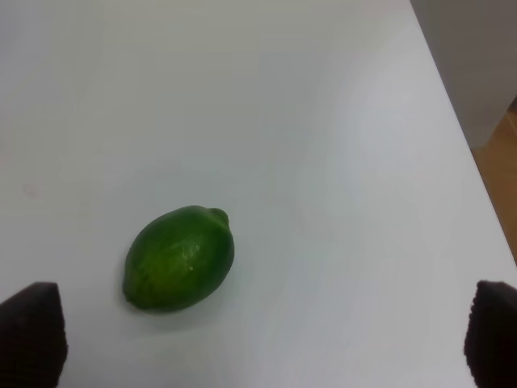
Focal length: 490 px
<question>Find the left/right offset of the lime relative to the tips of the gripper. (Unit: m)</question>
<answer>Left by 0.051 m.</answer>
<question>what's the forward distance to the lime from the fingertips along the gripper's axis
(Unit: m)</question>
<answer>0.194 m.</answer>
